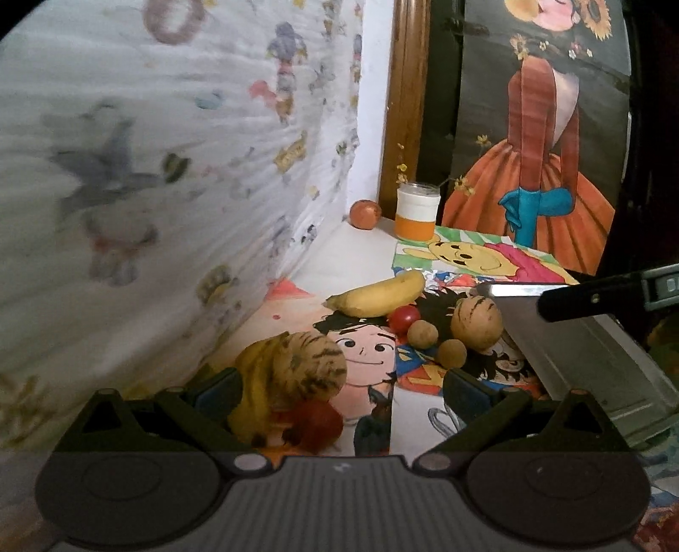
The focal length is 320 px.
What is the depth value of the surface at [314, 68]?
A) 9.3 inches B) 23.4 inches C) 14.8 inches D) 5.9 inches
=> A
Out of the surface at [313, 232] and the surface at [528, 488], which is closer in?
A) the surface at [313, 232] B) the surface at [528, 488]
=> B
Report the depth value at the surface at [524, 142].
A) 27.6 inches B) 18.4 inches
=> A
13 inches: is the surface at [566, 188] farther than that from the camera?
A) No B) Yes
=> B
